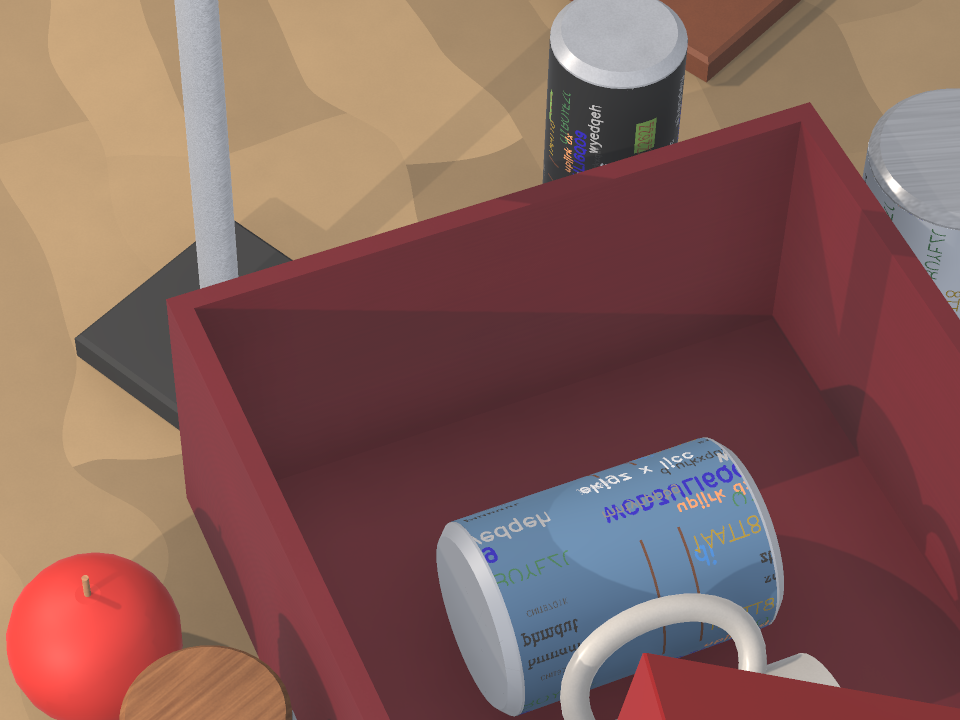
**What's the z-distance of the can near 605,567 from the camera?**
102.8 cm.

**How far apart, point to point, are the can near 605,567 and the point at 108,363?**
24.5 cm.

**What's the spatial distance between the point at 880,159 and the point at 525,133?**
20.6 cm.

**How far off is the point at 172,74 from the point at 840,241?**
33.6 cm.

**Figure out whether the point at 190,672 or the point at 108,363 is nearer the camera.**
The point at 190,672.

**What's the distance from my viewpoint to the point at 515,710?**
104.1 cm.

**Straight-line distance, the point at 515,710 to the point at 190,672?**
13.2 cm.

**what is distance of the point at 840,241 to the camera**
110.2 cm.

